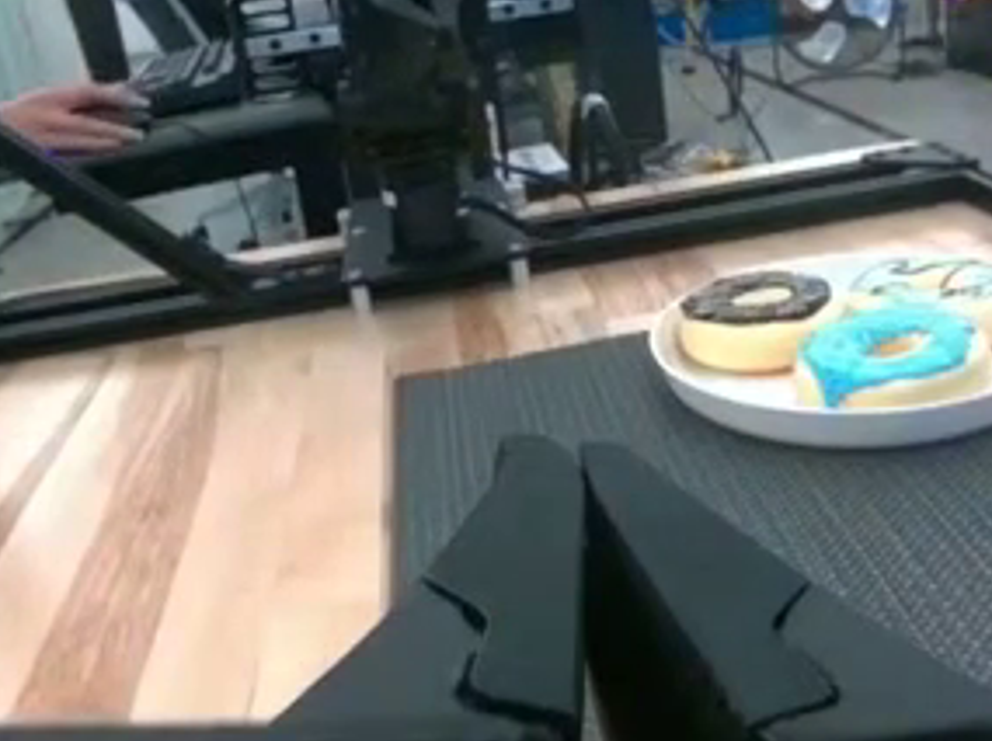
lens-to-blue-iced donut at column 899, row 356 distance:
19.0 inches
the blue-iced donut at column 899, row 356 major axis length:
3.2 inches
